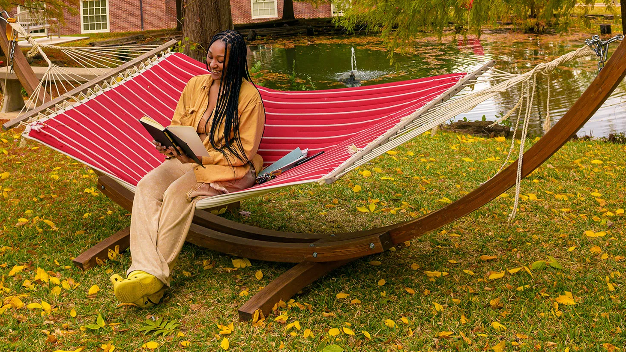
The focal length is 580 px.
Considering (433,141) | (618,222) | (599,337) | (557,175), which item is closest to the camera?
(599,337)

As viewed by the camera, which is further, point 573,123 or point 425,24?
point 425,24

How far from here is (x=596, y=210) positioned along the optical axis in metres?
3.43

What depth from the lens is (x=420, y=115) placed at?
2330mm

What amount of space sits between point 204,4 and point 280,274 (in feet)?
10.4

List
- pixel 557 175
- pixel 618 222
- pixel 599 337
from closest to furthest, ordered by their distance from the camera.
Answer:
pixel 599 337 → pixel 618 222 → pixel 557 175

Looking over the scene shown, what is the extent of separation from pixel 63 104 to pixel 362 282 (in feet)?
5.77

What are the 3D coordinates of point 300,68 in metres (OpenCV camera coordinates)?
(-0.25, -2.06, 11.10)

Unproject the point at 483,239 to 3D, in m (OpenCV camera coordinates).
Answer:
(0.92, 0.34, 3.17)

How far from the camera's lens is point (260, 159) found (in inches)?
114

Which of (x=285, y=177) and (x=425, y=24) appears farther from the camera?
(x=425, y=24)

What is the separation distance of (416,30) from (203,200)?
295 cm

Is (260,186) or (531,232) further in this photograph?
(531,232)

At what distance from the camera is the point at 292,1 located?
20.0 m

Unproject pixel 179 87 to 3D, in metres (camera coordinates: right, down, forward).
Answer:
(-0.77, -0.51, 3.34)

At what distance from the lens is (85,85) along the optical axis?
10.4 ft

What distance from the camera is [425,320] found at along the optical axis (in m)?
2.38

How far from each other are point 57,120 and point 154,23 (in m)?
20.0

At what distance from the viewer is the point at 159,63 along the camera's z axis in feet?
11.4

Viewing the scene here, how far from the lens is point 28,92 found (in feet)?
10.6

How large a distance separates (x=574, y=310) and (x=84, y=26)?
73.3 ft

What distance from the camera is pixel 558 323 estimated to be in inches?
91.6

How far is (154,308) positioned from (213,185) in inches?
23.1
